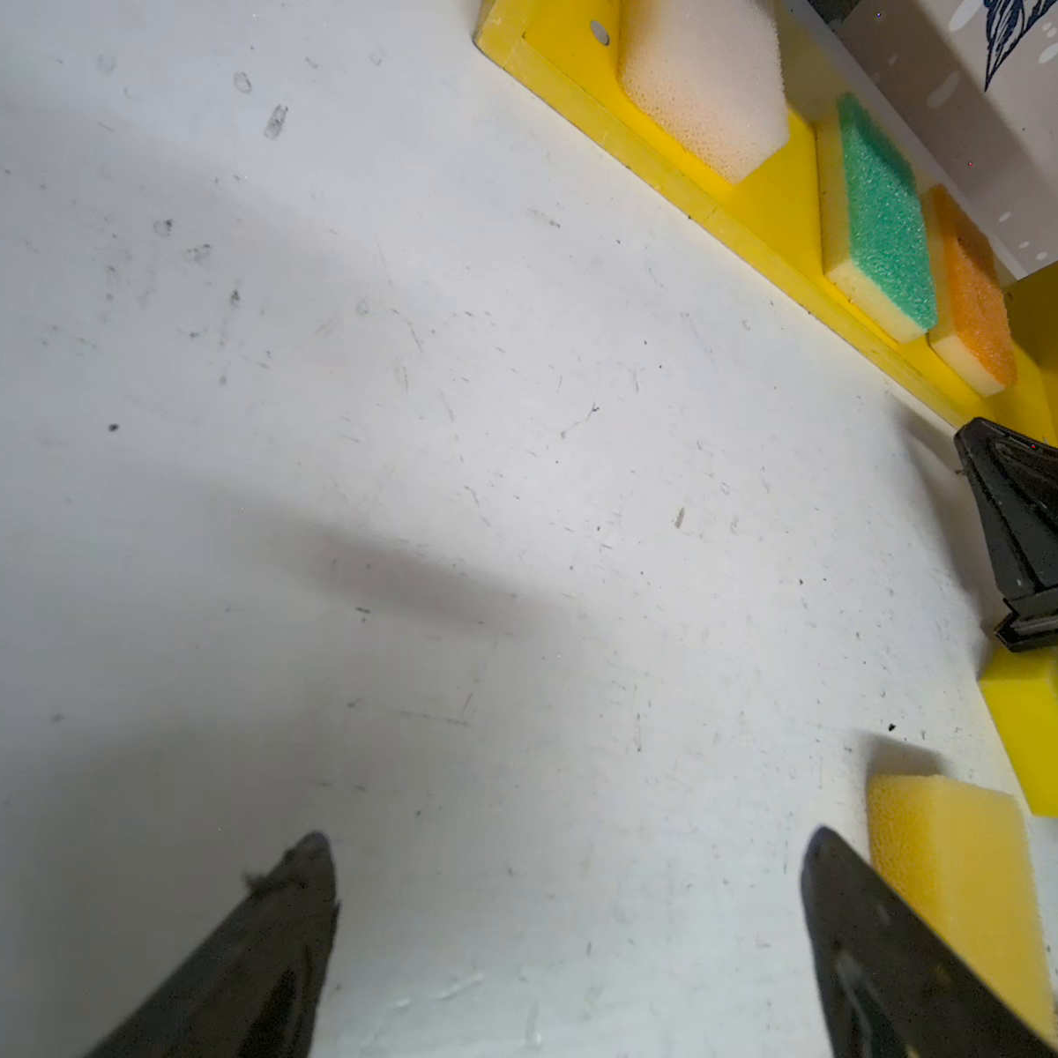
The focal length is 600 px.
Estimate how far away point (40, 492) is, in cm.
10.8
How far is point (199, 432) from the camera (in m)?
0.126
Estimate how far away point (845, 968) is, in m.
0.081
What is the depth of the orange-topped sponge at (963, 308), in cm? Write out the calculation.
Physical size ≈ 13.2 cm
Endpoints: (938, 185), (982, 395)
Size in pixels = √((982 − 938)² + (395 − 185)²) = 215 px
Depth = focal length × physical size / size in pixels = 600 × 13.2 / 215 = 36.8 cm
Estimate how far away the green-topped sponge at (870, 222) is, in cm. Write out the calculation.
Physical size ≈ 12.4 cm
Endpoints: (853, 97), (886, 331)
Size in pixels = √((886 − 853)² + (331 − 97)²) = 236 px
Depth = focal length × physical size / size in pixels = 600 × 12.4 / 236 = 31.5 cm
